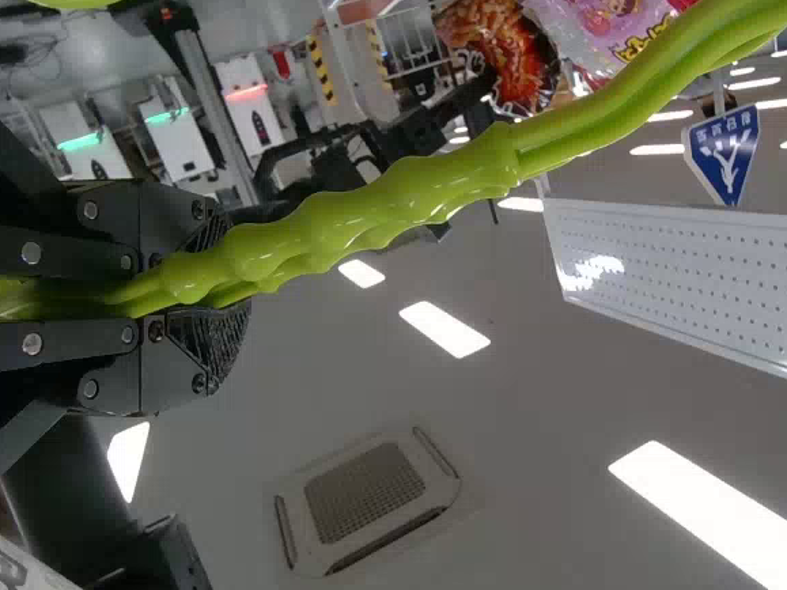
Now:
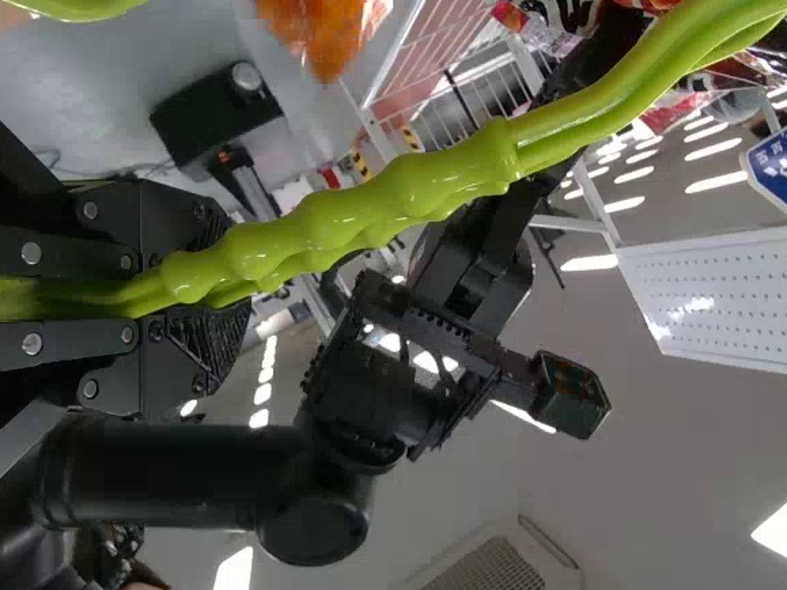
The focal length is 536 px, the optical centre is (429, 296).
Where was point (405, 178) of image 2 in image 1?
moved
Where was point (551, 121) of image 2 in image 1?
moved
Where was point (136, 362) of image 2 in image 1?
on the gripper
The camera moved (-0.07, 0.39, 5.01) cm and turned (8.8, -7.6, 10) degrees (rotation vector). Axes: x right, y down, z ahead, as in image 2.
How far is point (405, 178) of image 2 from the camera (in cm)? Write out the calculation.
Same point in image 1: it moved, so can't triangulate
Estimated depth ≈ 13.0 cm
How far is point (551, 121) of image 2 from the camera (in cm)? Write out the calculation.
Same point in image 1: it moved, so can't triangulate
Estimated depth ≈ 13.0 cm
